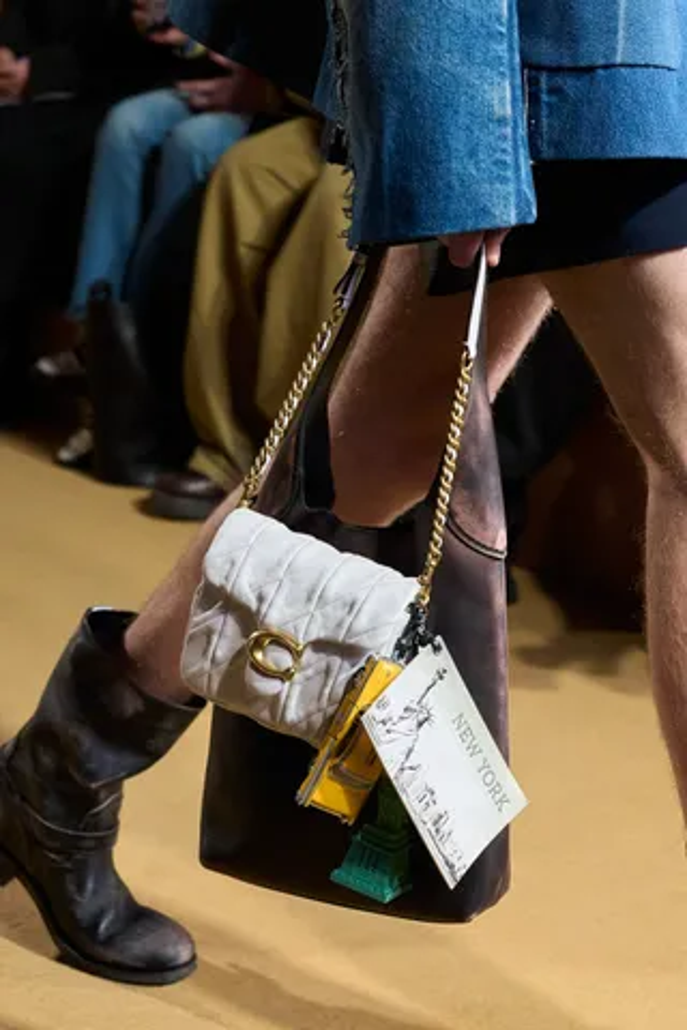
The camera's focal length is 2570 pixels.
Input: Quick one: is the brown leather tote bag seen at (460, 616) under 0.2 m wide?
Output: no
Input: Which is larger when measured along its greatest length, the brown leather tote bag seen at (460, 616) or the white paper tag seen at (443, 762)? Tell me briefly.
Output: the brown leather tote bag
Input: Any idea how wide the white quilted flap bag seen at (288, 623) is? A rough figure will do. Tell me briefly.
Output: Roughly 0.2 m.
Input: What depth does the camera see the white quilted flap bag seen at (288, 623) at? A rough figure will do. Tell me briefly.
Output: Around 2.1 m.
